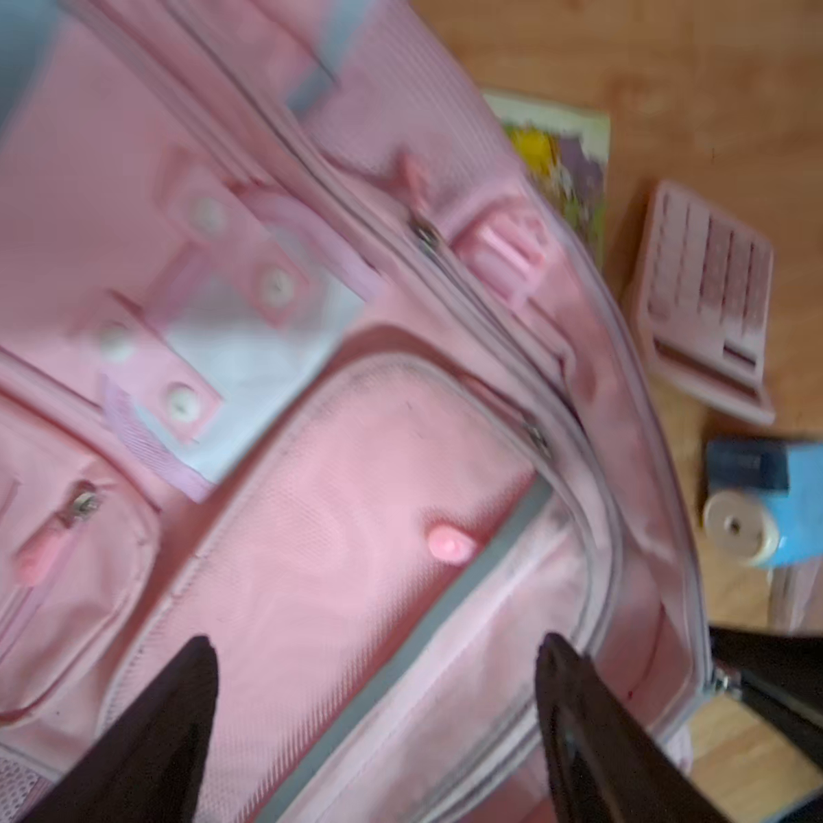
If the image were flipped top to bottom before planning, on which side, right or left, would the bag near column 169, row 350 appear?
left
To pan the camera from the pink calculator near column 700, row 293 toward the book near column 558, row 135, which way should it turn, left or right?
left
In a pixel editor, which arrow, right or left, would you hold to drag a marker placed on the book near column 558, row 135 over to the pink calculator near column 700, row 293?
right
